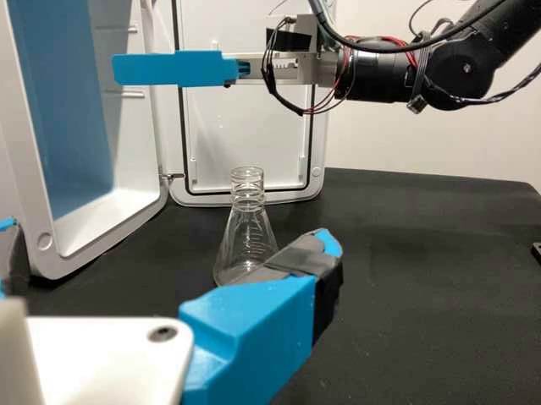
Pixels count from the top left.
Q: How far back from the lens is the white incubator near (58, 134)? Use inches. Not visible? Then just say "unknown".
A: 23 inches
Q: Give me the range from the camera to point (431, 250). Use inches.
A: 20 inches
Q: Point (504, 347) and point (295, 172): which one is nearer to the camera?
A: point (504, 347)
